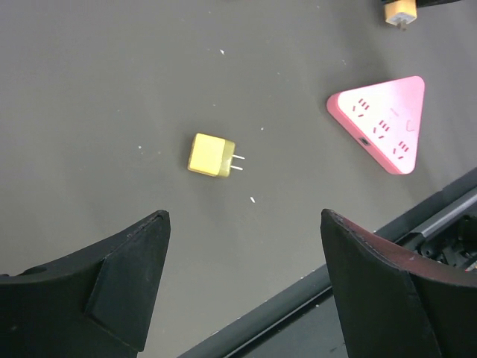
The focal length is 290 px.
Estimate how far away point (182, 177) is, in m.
0.331
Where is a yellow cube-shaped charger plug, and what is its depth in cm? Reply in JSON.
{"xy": [212, 152], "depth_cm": 31.7}
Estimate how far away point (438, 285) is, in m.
0.058
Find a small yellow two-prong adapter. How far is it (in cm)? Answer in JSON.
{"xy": [401, 11], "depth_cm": 39.9}
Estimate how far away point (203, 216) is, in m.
0.335
